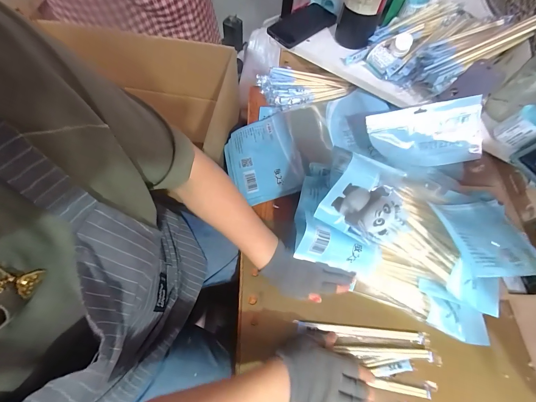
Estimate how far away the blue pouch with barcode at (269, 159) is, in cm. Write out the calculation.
Edge pixels: (249, 124), (278, 198)
True span ~ 17.8 cm
Span in pixels = sqrt((278 - 249)**2 + (198 - 124)**2) = 79 px
Focal length ~ 250 px
Depth = focal length * true span / span in pixels = 250 * 17.8 / 79 = 56.3 cm
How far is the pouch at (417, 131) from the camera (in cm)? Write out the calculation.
Edge pixels: (370, 143), (482, 123)
True span ~ 22.1 cm
Span in pixels = sqrt((482 - 370)**2 + (143 - 123)**2) = 114 px
Depth = focal length * true span / span in pixels = 250 * 22.1 / 114 = 48.5 cm
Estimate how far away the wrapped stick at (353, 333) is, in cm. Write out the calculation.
Edge pixels: (300, 327), (428, 339)
True span ~ 21.7 cm
Span in pixels = sqrt((428 - 300)**2 + (339 - 327)**2) = 129 px
Depth = focal length * true span / span in pixels = 250 * 21.7 / 129 = 42.1 cm
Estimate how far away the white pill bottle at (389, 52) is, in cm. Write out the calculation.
Edge pixels: (371, 70), (411, 34)
True span ~ 11.3 cm
Span in pixels = sqrt((411 - 371)**2 + (70 - 34)**2) = 54 px
Depth = focal length * true span / span in pixels = 250 * 11.3 / 54 = 52.3 cm
